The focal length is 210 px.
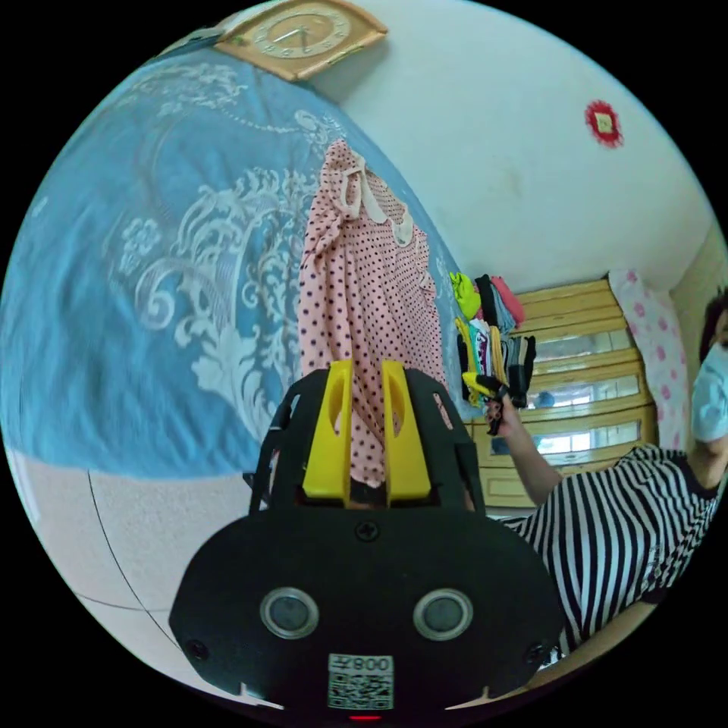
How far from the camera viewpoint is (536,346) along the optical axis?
1391 millimetres

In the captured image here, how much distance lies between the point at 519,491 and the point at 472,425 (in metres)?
0.701

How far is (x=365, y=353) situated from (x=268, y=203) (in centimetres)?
25.5

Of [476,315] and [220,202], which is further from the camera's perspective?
[476,315]

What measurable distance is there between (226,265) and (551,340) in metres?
1.961

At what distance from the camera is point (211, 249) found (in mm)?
156

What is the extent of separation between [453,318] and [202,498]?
120.5cm

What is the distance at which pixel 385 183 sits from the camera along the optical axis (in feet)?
1.586

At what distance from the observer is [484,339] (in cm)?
86.8

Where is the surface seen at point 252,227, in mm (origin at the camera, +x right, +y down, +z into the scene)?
(-133, -167, 193)

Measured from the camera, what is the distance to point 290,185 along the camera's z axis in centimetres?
24.0

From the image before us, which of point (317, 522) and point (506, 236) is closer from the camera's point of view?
point (317, 522)

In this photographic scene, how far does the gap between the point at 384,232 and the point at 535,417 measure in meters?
1.709

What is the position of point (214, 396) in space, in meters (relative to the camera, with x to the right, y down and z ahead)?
(-0.130, 0.022, 0.153)

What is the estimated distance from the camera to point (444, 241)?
3.470 ft

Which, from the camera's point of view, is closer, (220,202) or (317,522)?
(317,522)

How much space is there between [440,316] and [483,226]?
2.413ft

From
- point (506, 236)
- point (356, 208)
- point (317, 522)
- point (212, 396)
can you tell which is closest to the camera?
point (317, 522)

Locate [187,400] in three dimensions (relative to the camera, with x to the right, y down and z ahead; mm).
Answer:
(-144, 23, 134)

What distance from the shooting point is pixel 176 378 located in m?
0.128

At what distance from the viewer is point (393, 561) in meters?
0.040

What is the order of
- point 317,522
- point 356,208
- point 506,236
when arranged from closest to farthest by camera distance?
point 317,522 < point 356,208 < point 506,236

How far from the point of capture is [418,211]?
73.1 centimetres
